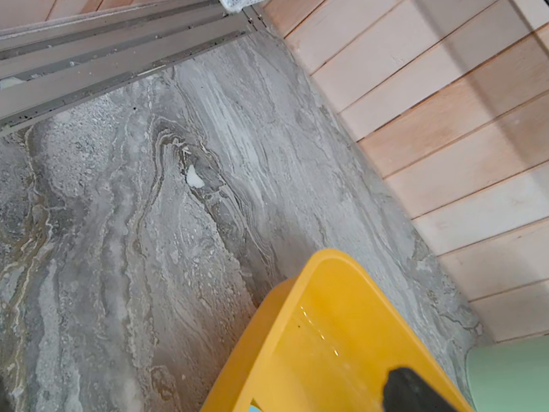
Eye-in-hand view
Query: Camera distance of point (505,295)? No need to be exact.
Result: Roughly 675 mm.
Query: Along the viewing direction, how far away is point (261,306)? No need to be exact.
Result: Looks like 344 mm.
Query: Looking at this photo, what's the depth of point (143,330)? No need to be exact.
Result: I'd estimate 294 mm.
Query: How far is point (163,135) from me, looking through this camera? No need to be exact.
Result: The depth is 370 mm.
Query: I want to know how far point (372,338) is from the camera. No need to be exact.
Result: It's about 397 mm away.
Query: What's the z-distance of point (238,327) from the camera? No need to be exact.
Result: Approximately 354 mm.
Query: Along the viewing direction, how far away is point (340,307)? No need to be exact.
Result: Estimated at 395 mm.
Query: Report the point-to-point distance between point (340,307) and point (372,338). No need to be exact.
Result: I'd say 35 mm.
